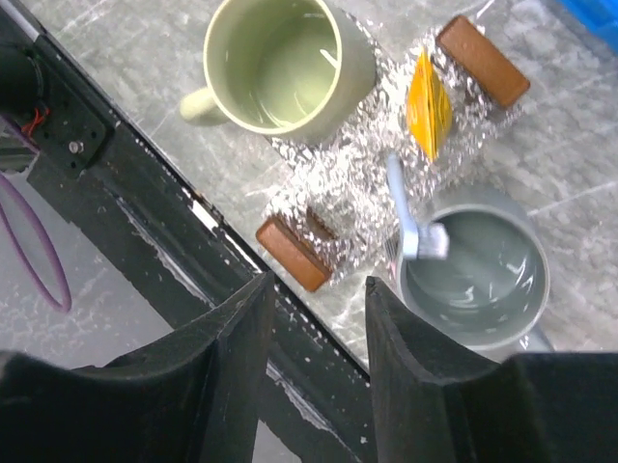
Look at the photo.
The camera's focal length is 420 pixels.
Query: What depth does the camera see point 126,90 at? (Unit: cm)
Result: 39 cm
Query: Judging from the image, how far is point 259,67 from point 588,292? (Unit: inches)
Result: 12 in
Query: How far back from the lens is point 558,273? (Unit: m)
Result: 0.31 m
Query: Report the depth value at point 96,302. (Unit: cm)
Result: 45 cm
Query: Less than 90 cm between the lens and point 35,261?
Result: Yes
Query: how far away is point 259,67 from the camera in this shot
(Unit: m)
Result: 0.34 m
